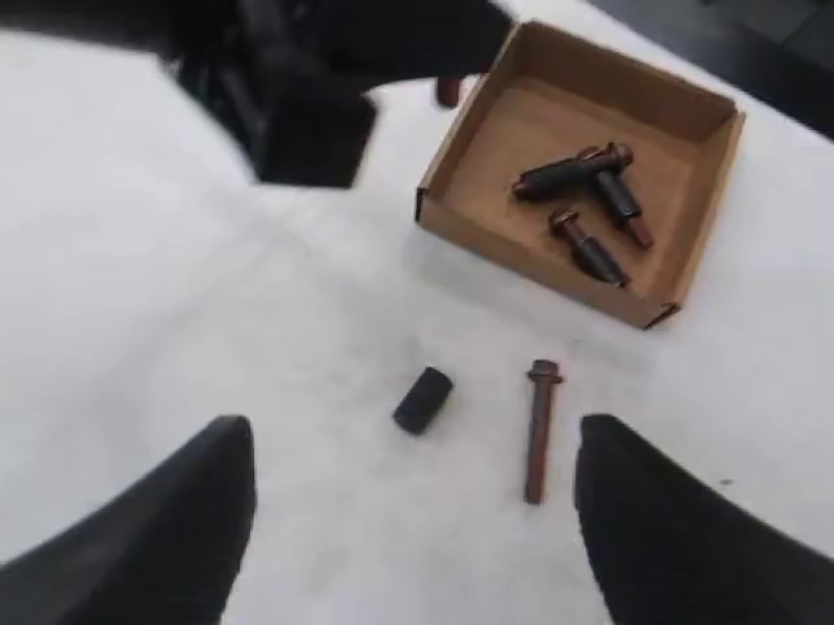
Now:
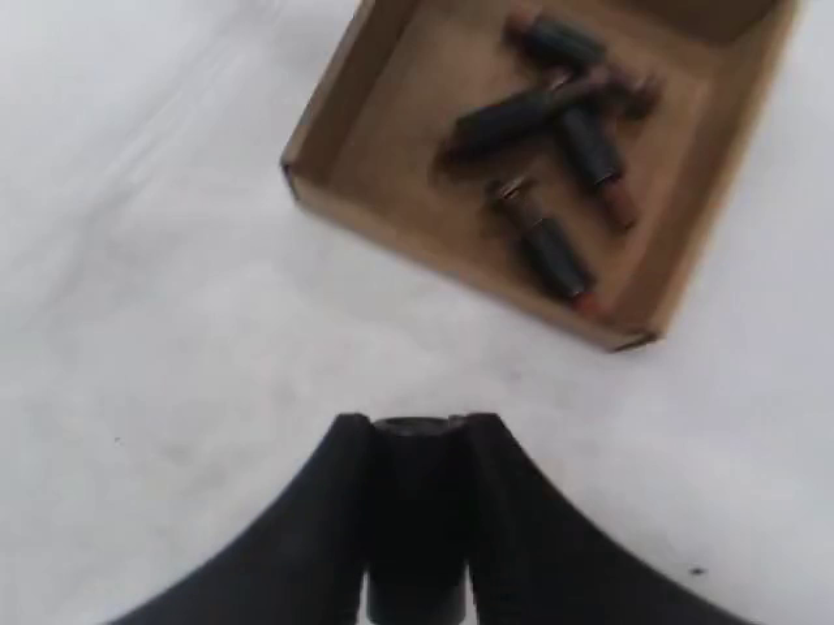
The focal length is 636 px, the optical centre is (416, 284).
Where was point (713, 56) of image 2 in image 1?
[694, 144]
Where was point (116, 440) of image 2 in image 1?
[297, 373]
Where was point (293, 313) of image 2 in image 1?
[417, 295]
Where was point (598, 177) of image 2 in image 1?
[625, 213]
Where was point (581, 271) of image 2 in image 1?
[617, 271]
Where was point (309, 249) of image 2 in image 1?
[427, 254]
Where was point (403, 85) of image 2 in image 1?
[488, 152]
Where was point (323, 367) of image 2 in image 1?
[439, 332]
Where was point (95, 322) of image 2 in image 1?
[282, 294]
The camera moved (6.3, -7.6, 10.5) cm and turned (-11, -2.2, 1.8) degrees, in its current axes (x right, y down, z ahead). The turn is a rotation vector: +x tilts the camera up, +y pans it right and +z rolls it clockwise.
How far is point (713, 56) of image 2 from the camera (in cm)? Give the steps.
Match in image 1: (694, 144)
Lens distortion: small
Corrected for the turn = (694, 144) rotated by (11, 2.2, -1.8) degrees = (736, -6)
Disparity in y = -6 - 56 = -62 px
Pixels from centre = -6 - 284 = -290 px
Depth = (focal length * move down - pixels from centre * move ahead) / disparity = (636 * (-7.6) - (-290) * 10.5) / (-62) = (-4833.6 - (-3045)) / (-62) = -1788.6 / (-62) = 28.8 cm
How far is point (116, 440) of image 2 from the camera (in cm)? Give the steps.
Match in image 1: (297, 373)
Lens distortion: small
Corrected for the turn = (297, 373) rotated by (11, 2.2, -1.8) degrees = (324, 253)
Disparity in x = 324 - 116 = 208 px
Pixels from centre = 324 - 416 = -92 px
Depth = (focal length * move right - pixels from centre * move ahead) / disparity = (636 * 6.3 - (-92) * 10.5) / 208 = (4006.8 - (-966)) / 208 = 4972.8 / 208 = 23.9 cm
